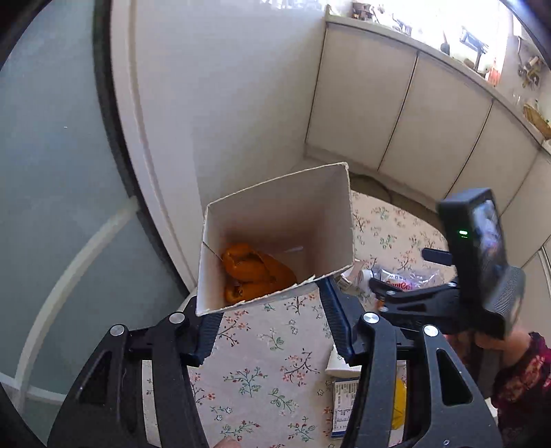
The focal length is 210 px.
**Question:** Between the spot at pixel <358, 81> and the spot at pixel <430, 211>, which is nearer the lens?
**Answer:** the spot at pixel <358, 81>

**Question:** Depth reading at the spot at pixel <235, 332>?
**Answer:** 27.2 cm

**Question:** i need the depth for the spot at pixel <301, 401>
**Answer:** 21.4 cm

